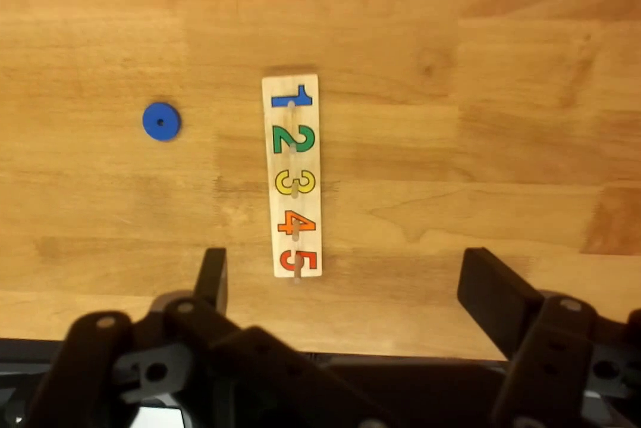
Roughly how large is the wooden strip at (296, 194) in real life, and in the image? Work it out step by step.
True size ~ 21.9 cm
Opposite edges: (289, 75), (301, 276)
Size in pixels = sqrt((301 - 289)**2 + (276 - 75)**2) = 201 px
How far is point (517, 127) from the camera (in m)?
0.427
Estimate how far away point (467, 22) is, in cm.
39.7
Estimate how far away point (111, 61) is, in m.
0.433
